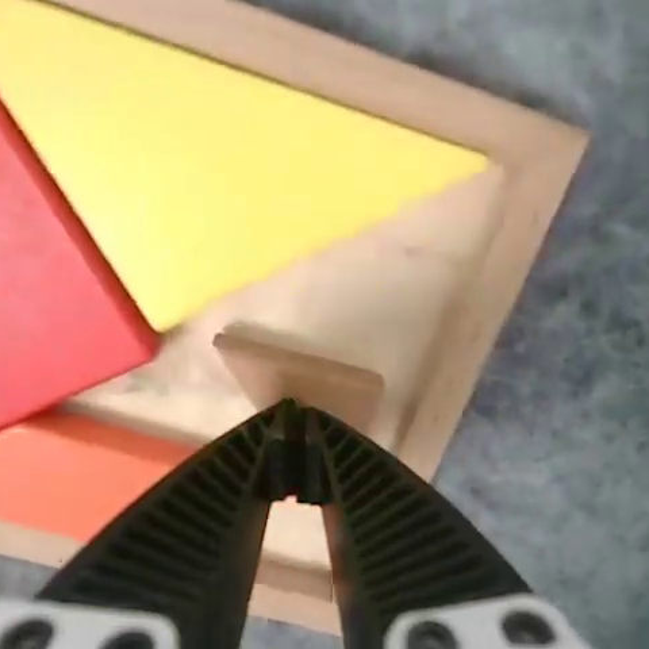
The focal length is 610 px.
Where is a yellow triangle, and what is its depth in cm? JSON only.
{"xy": [207, 175], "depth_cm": 10.8}
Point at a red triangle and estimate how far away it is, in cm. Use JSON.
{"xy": [18, 318], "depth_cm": 11.5}
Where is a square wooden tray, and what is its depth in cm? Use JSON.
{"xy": [409, 300], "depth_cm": 12.1}
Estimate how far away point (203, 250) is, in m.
0.113
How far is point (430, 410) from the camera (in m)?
0.124
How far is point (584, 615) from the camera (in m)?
0.151
